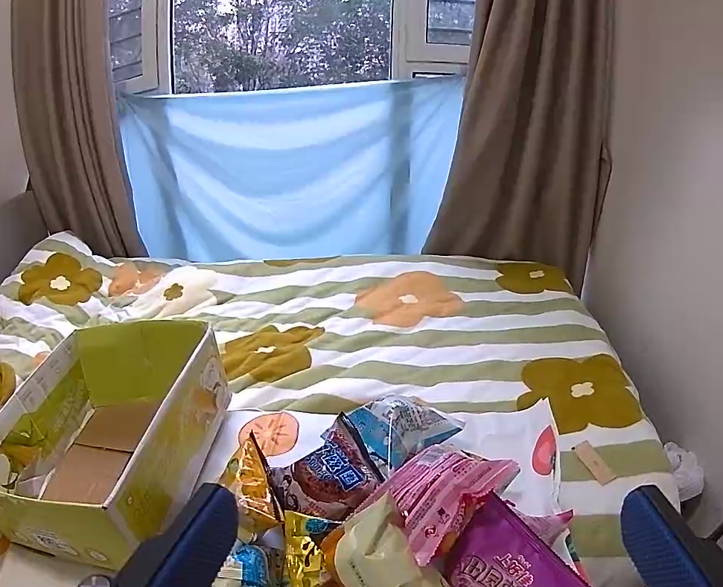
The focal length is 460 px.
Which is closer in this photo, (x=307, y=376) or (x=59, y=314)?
(x=307, y=376)

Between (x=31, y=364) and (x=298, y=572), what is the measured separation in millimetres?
1018

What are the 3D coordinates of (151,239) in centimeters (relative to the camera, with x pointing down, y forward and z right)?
(-24.0, 172.8, -86.0)

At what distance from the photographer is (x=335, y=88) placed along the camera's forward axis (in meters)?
1.50

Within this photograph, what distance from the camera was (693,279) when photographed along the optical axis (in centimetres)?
80.5

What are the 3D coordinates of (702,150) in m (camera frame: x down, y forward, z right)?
(-0.347, 0.757, 0.715)

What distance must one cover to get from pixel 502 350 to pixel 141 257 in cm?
142.7

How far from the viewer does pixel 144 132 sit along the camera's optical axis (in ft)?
5.15

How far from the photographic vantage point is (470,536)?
0.32 meters

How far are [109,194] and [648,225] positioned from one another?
1796mm

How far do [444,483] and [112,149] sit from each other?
5.496ft

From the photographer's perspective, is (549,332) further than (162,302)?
No

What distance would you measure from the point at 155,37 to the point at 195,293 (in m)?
1.05

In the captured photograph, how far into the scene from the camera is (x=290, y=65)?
1488mm

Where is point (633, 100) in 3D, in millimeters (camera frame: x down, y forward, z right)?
(-585, 1050, 735)

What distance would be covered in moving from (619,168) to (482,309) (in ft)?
2.01

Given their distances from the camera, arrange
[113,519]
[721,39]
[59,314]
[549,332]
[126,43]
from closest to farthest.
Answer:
[113,519]
[721,39]
[549,332]
[59,314]
[126,43]

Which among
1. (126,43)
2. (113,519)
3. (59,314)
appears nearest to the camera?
(113,519)

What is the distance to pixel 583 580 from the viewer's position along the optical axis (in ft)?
0.86

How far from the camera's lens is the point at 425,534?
296 millimetres

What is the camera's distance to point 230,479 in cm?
38.6

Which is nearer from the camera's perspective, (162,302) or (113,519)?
(113,519)

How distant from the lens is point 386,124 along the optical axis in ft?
5.05
